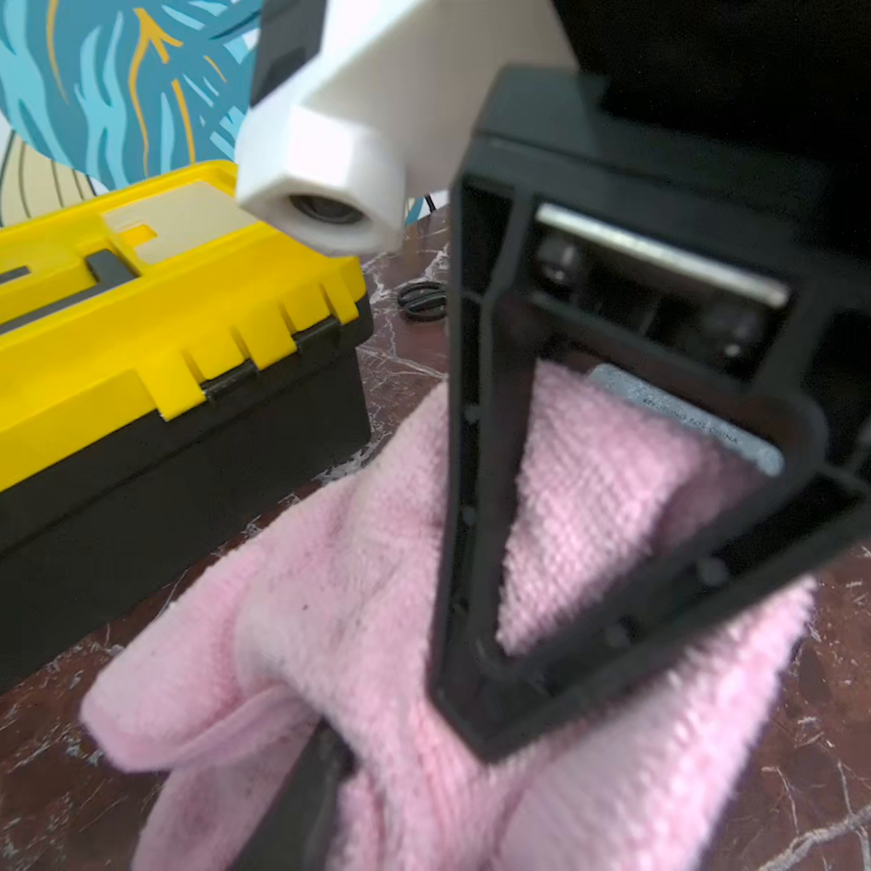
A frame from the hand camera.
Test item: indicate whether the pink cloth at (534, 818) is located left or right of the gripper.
Right.
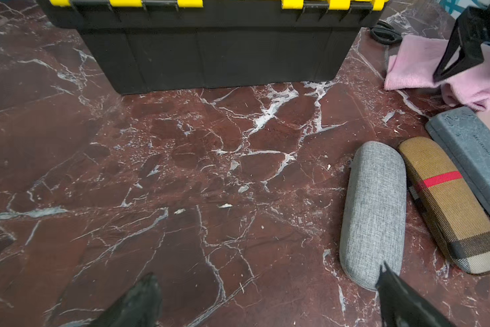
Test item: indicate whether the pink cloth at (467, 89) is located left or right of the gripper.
Right.
